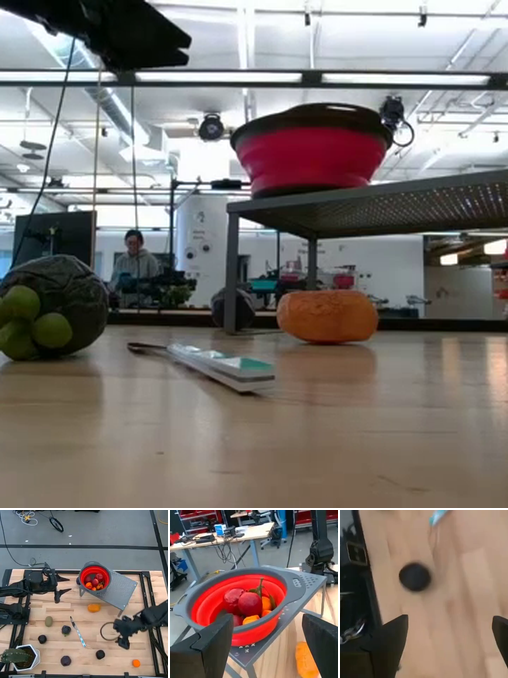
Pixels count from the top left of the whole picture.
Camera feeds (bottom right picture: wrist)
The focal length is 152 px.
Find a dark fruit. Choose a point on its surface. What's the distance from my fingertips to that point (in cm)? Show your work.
Where the fingertips would meet: pixel (453, 620), depth ~ 10.9 cm
Dark fruit: pixel (415, 576), depth ~ 25.3 cm
Forward = object depth - fingertip depth = 25.3 - 10.9 = 14.4 cm
Right of the fingertips ~ -4.9 cm
Down from the fingertips ~ -4.9 cm
Total distance = sqrt(forward**2 + right**2 + down**2) = sqrt(14.4**2 + (-4.9)**2 + (-4.9)**2) = 16.0 cm
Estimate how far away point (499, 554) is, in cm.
25.4
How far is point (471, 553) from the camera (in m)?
0.27
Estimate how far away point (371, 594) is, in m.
0.34
